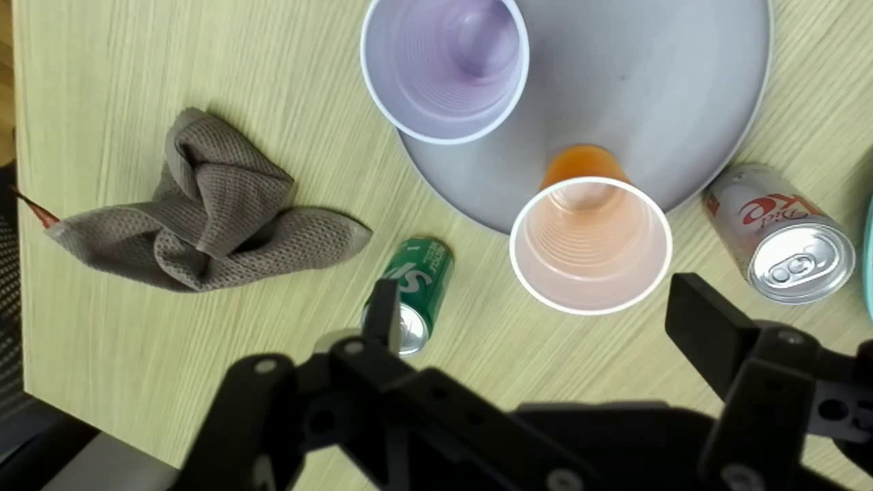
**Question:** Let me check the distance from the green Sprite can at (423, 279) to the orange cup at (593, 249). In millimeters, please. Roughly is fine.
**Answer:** I get 131 mm.

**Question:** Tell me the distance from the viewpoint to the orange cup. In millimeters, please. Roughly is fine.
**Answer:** That's 362 mm.

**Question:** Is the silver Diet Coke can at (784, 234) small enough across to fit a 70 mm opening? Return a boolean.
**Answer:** True

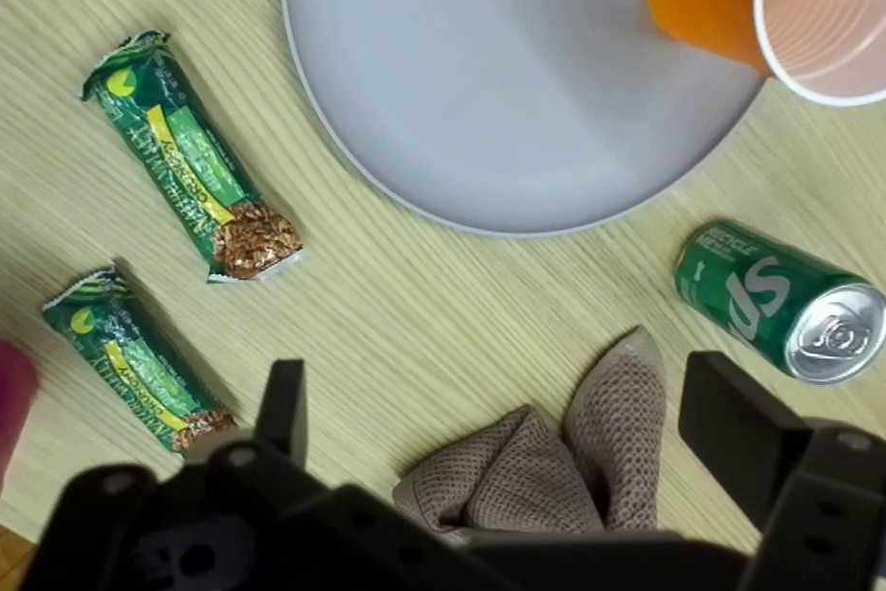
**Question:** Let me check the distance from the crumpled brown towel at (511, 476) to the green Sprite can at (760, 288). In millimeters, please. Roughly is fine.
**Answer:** I get 175 mm.

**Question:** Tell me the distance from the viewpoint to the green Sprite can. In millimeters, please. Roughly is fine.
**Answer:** That's 348 mm.

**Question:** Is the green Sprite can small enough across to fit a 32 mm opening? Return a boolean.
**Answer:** False

